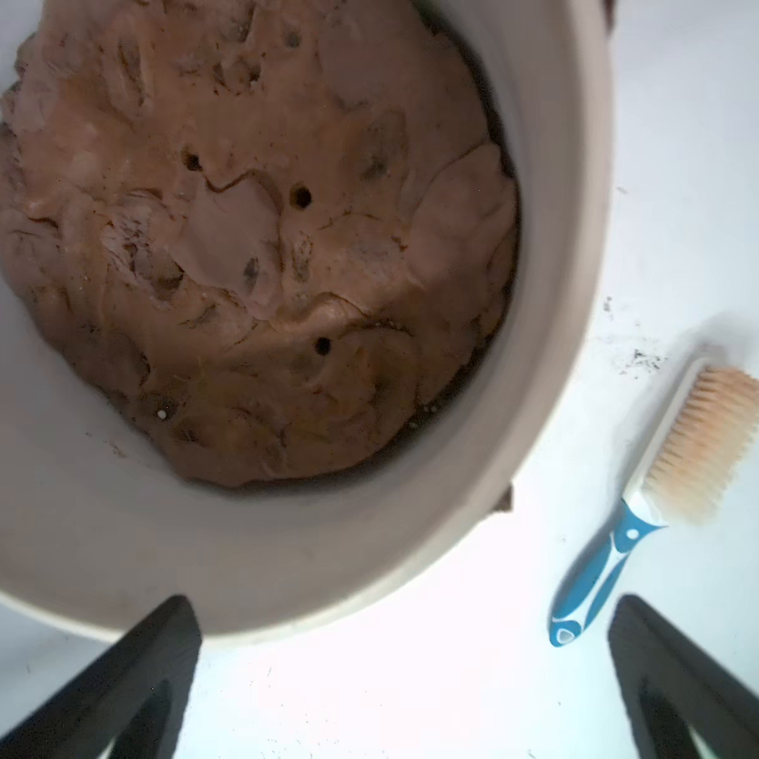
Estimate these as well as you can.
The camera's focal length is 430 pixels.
Q1. Is the lumpy brown clay-like mass at pixel (245, 249) still farther away than 3.8 centimeters along the line the tool tip is pointing? Write 1 for yes and 0 for no.
A1. 1

Q2. Which direction and how far sideways to align the fingertips with the lumpy brown clay-like mass at pixel (245, 249), in cm? Round it. Count right as positive.
A2. -6

Q3. For the tool to point directly at the lumpy brown clay-like mass at pixel (245, 249), does it move up or down in the camera picture?
A3. up

